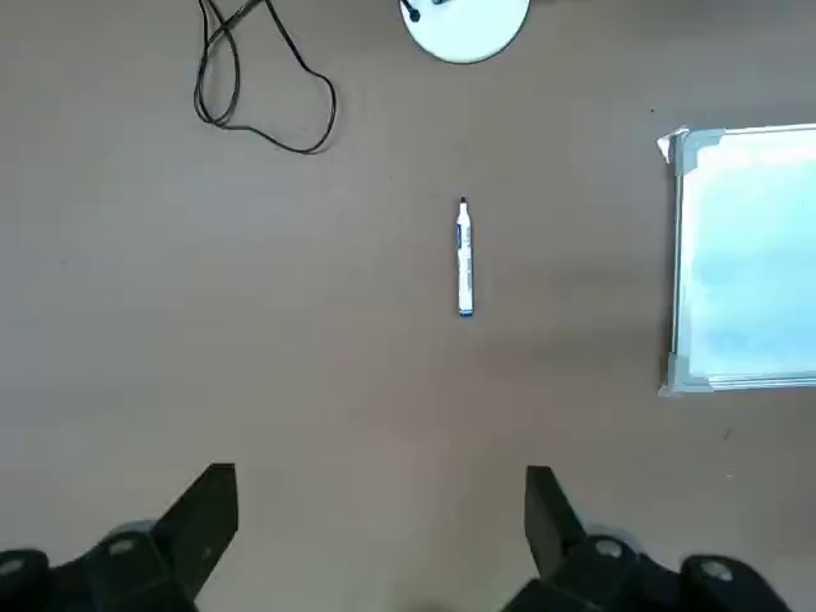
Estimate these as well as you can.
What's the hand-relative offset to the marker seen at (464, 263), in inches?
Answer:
2.5 inches to the right, 2.2 inches up, 16.8 inches forward
